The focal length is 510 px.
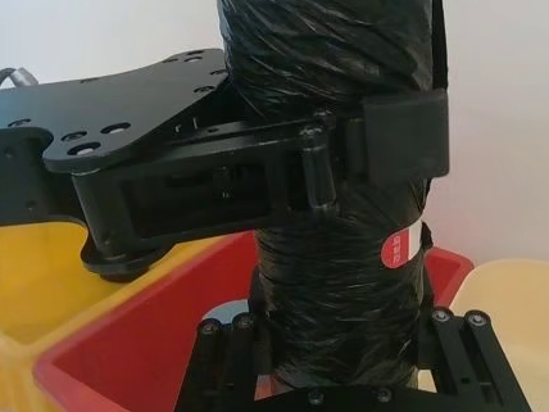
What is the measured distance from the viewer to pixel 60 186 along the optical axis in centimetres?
12.2

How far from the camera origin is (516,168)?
0.401 metres

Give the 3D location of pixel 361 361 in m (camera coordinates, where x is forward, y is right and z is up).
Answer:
(0.146, 0.025, -0.044)

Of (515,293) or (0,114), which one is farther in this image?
(515,293)

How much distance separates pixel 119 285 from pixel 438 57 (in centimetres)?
40.3

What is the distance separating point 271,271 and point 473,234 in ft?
1.153

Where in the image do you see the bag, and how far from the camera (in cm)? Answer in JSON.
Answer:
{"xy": [335, 27], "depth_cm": 9.5}

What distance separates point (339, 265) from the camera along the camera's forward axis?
0.135m

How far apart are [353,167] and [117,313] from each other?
244 millimetres

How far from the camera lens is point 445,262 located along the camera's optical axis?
378 millimetres

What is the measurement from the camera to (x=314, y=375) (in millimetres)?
149

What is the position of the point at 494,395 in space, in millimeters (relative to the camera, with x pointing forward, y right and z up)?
(124, 55, -47)

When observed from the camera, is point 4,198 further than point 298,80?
Yes

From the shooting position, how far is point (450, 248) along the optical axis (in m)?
0.462

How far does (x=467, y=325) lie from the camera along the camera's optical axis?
14.6 cm

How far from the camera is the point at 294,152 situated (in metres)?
0.109

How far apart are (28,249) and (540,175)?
44.2cm

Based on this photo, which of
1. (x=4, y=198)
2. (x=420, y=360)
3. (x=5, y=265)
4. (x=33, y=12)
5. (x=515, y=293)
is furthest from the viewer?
(x=33, y=12)
